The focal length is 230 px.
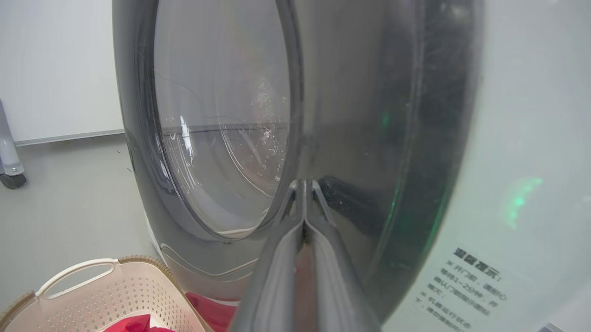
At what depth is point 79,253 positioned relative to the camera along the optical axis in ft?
1.630

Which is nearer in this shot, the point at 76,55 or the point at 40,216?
the point at 40,216

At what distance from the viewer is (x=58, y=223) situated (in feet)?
1.789

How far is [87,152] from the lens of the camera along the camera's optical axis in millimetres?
821

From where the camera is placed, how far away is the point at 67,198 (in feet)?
2.027

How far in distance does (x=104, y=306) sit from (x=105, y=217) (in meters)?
0.295

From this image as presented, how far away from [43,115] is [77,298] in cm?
79.4

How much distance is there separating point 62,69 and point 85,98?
12.4 cm

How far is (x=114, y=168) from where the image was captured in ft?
2.590

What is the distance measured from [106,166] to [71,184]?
132 mm

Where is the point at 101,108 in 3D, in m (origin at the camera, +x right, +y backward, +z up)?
(-0.795, -0.924, 0.229)

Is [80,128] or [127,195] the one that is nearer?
[127,195]

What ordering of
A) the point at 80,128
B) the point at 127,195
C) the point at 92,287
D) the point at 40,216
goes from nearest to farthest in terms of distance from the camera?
the point at 92,287 < the point at 40,216 < the point at 127,195 < the point at 80,128

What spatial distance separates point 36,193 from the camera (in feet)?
1.971

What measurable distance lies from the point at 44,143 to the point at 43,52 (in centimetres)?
32.7

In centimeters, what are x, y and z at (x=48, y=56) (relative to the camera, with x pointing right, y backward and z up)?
(-82.1, -71.8, 35.9)

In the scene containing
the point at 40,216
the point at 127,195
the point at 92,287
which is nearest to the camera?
the point at 92,287

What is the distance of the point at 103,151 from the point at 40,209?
0.341 m

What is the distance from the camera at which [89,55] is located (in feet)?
2.636

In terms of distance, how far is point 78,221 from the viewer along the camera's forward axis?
56.7 centimetres

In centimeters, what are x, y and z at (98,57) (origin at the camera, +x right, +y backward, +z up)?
(-73.0, -82.8, 39.7)

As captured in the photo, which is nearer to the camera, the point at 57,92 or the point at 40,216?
the point at 40,216

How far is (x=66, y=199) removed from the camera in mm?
614
